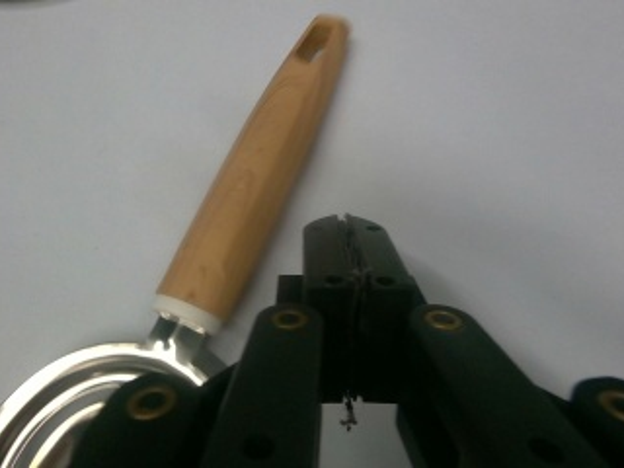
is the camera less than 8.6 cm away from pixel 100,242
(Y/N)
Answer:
N.
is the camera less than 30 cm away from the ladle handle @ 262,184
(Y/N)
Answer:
Y.
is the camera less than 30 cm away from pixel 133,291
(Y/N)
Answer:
Y.
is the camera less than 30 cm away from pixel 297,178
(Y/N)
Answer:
Y.
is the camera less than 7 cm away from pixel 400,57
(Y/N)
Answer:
N.
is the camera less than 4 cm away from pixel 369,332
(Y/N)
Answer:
N.
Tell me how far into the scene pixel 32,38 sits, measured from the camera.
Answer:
18.0 cm, roughly.
